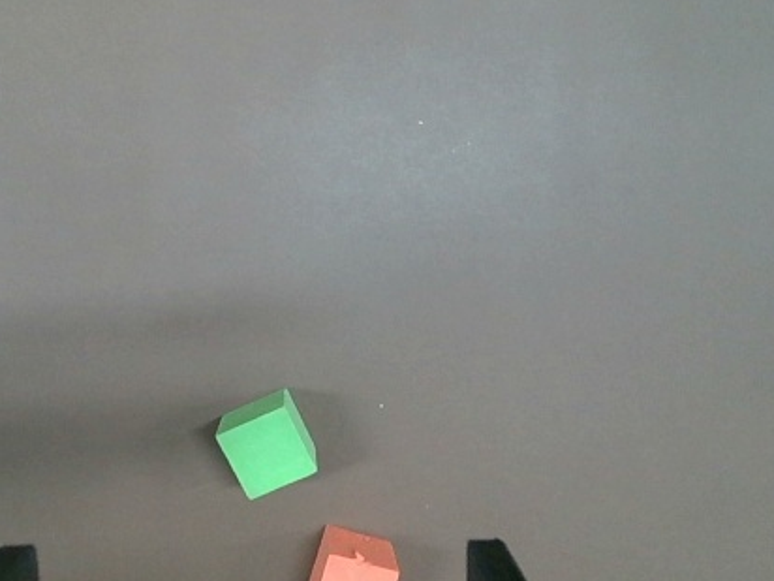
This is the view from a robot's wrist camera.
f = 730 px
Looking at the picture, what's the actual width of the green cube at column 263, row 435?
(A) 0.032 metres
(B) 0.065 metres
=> B
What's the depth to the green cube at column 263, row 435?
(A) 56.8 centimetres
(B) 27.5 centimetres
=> A
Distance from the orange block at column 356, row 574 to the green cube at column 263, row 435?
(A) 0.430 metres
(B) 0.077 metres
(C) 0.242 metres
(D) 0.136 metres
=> D
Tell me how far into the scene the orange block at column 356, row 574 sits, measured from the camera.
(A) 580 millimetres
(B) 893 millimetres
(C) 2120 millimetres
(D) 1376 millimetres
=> A
